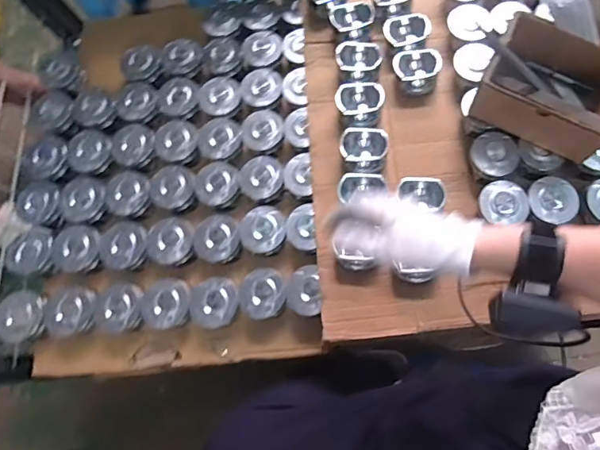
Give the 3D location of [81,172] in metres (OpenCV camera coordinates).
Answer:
(-0.365, -0.094, 0.830)

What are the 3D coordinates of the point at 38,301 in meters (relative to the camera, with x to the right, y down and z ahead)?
(-0.397, 0.114, 0.779)

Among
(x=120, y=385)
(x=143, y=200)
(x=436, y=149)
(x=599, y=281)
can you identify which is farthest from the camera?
(x=120, y=385)

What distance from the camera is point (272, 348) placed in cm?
73.9

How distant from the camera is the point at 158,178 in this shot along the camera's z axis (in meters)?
0.798

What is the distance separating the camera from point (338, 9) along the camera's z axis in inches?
30.62

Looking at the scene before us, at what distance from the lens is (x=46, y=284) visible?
2.663ft

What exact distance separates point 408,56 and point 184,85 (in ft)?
1.330

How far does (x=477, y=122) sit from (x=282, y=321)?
0.458m

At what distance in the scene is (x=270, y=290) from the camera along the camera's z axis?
718 mm

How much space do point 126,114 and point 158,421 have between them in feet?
2.328

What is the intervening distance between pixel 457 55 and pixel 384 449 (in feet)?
1.958

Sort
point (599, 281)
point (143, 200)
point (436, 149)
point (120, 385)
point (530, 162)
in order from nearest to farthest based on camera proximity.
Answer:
point (599, 281), point (530, 162), point (436, 149), point (143, 200), point (120, 385)

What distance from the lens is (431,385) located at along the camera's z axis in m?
0.528

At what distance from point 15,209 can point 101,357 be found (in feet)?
0.943

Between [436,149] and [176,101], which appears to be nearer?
[436,149]

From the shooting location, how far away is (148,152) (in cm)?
81.9

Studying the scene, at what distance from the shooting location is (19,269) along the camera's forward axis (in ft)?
2.671

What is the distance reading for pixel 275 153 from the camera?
80.7cm

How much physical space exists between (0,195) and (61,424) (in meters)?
0.607

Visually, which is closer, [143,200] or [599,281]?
[599,281]

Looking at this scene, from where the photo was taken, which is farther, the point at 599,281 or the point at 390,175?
the point at 390,175

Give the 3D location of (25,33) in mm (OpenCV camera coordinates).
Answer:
(-854, -617, 1533)
